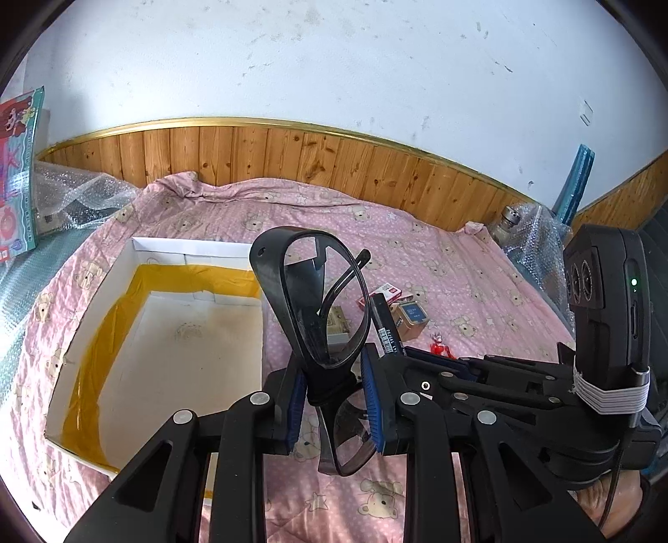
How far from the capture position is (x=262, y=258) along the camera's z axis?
10.4 cm

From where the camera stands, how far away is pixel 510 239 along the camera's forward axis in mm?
733

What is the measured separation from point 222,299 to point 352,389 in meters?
0.33

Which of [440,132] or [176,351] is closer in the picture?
[176,351]

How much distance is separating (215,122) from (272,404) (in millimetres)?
672

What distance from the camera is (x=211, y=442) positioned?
0.06m

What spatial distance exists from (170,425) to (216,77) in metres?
0.69

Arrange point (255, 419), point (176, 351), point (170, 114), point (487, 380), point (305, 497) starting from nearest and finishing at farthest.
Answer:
point (255, 419) < point (487, 380) < point (305, 497) < point (176, 351) < point (170, 114)

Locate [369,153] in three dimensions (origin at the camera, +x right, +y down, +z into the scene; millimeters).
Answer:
(93, -345, 615)

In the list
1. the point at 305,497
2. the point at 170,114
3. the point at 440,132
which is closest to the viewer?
the point at 305,497

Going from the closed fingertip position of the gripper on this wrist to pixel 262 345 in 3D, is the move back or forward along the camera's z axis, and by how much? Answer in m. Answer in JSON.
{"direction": "forward", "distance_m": 0.210}

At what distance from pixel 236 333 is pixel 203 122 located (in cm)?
53.1

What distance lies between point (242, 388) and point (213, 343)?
0.08 metres

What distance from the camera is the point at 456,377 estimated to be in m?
0.12

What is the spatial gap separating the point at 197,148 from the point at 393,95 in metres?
0.52

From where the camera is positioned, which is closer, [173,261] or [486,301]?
[173,261]

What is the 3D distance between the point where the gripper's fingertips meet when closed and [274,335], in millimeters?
268

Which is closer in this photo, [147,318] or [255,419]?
[255,419]

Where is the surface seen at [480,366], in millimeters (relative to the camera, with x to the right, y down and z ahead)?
(95, 54, 141)

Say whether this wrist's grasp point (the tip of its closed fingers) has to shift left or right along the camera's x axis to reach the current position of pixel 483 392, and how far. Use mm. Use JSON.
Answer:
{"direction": "right", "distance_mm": 70}

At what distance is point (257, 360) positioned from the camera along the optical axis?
339 mm

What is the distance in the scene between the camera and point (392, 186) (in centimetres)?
68.9

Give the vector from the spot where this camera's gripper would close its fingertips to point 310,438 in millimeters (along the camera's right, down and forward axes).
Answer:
(-29, 158, 145)

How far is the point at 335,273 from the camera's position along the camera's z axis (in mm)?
129

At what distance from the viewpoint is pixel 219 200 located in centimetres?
60.4

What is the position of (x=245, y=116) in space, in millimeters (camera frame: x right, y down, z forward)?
(-219, -413, 512)

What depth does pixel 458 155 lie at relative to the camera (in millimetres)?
631
